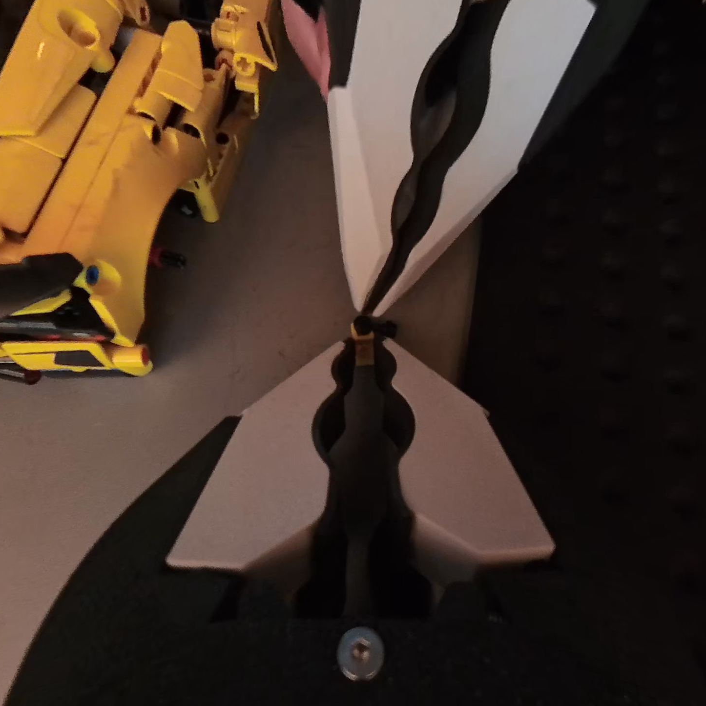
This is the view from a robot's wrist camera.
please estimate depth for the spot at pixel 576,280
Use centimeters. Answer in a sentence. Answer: The spot at pixel 576,280 has a depth from the camera of 15.3 centimeters.
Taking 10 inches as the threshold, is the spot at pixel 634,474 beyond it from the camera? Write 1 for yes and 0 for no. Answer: 0
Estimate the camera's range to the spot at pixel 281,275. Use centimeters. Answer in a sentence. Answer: Seen from the camera, the spot at pixel 281,275 lies at a depth of 16.4 centimeters.
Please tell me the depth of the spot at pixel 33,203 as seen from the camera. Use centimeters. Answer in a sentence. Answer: The spot at pixel 33,203 has a depth from the camera of 10.7 centimeters.
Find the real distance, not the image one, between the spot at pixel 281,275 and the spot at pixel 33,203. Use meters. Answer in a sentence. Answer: The direct distance between the spot at pixel 281,275 and the spot at pixel 33,203 works out to 0.077 meters.
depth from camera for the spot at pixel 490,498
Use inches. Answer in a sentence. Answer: The estimated depth of the spot at pixel 490,498 from the camera is 2.8 inches.
